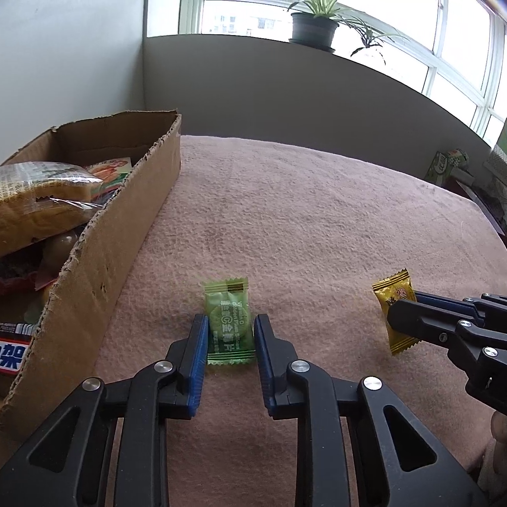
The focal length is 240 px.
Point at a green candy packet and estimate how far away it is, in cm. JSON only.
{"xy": [229, 322], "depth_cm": 11.9}
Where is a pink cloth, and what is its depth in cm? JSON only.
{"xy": [314, 218], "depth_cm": 20.0}
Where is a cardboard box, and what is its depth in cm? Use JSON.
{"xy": [111, 249], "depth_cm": 10.4}
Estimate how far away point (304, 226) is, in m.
0.19
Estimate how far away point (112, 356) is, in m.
0.11
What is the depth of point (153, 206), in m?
0.16
